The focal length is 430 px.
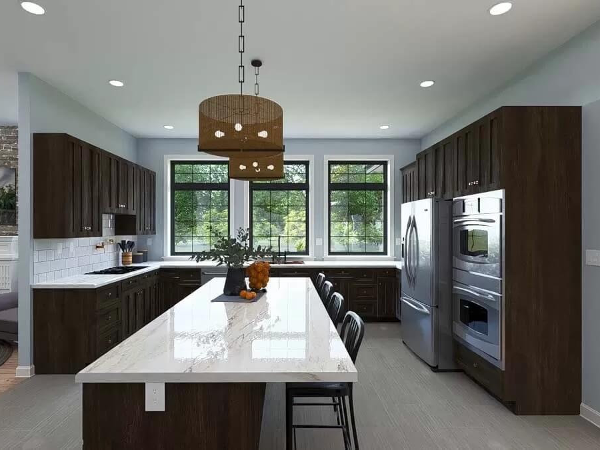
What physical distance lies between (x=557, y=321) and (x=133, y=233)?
16.6 ft

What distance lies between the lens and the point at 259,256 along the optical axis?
355 centimetres

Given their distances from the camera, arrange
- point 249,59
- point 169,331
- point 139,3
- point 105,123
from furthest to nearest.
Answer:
point 105,123 → point 249,59 → point 139,3 → point 169,331

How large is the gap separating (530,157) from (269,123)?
2080 mm

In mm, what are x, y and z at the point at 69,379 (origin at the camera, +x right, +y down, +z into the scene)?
(-2145, 1432, 3942)

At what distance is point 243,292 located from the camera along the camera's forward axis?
3306 mm

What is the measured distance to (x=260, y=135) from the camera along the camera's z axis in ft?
7.90

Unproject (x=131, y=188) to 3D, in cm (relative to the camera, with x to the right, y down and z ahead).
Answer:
(-228, -50, 575)

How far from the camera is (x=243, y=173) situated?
161 inches

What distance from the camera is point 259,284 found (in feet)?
11.9

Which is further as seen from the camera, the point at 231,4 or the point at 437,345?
the point at 437,345

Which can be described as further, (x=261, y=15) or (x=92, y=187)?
(x=92, y=187)

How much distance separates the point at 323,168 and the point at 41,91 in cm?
414

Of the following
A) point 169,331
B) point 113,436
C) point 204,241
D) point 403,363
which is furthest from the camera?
point 204,241

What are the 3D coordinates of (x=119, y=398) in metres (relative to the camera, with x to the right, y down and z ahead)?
(-0.69, 0.67, 1.64)

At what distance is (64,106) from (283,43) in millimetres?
2725

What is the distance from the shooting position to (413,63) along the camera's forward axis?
12.7 feet

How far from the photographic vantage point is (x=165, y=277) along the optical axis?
629 cm

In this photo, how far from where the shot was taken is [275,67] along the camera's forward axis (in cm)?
390

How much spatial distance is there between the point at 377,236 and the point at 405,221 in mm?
1968

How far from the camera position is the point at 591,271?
3.16 meters

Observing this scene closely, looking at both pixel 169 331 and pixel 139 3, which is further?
pixel 139 3

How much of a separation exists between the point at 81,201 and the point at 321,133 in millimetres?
3633
